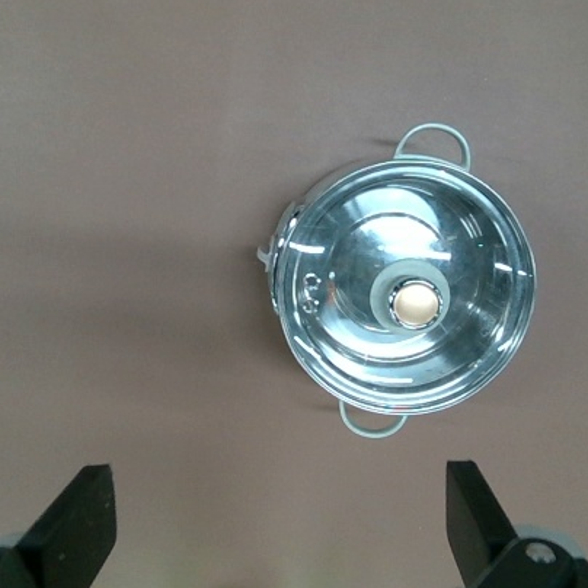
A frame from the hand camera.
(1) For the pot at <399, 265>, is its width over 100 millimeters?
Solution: yes
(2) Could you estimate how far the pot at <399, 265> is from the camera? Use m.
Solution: 0.490 meters
